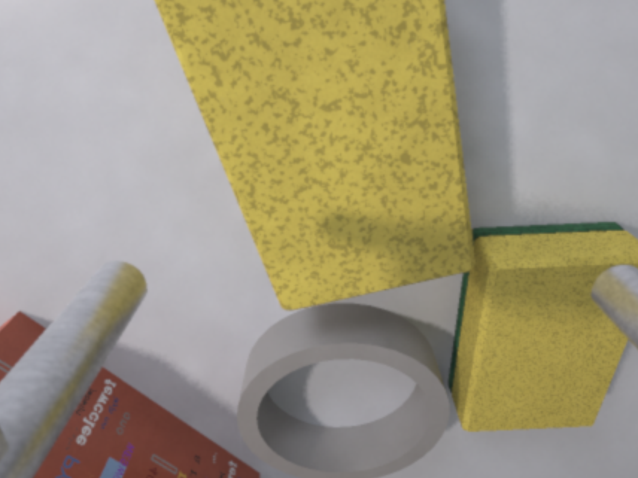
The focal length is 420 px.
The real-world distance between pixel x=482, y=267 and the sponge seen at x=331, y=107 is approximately 0.083 m.
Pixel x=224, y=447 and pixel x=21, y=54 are 0.206 m apart.
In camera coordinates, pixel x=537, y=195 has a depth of 0.157 m.
